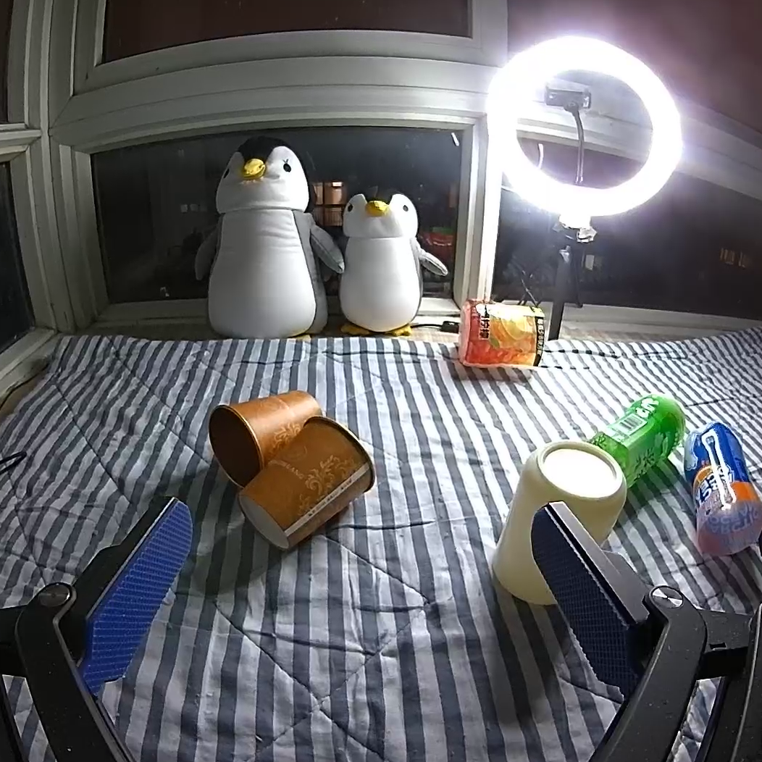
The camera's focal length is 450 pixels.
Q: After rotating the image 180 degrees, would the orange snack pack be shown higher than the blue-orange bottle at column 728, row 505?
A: No.
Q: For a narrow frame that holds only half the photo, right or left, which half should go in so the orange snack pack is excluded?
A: Left.
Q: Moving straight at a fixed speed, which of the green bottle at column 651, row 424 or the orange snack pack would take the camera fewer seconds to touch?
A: The green bottle.
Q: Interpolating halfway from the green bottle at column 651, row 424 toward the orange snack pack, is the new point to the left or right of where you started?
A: Left.
